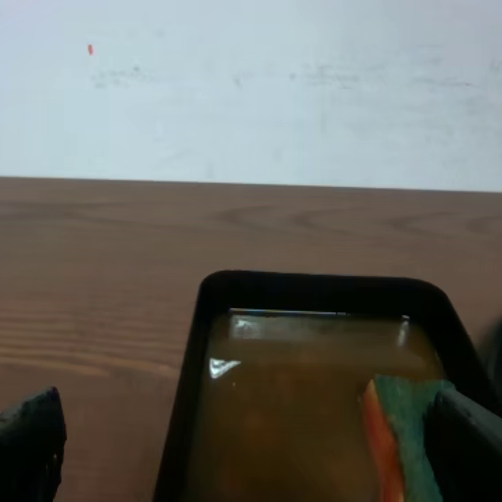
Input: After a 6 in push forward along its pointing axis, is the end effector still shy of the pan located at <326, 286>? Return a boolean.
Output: true
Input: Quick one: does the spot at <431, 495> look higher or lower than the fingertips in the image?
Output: lower
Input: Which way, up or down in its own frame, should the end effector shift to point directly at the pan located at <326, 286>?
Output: down
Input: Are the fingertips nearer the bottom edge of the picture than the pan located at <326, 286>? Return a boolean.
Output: true
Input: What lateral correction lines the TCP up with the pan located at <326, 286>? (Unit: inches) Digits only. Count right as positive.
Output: 2.5
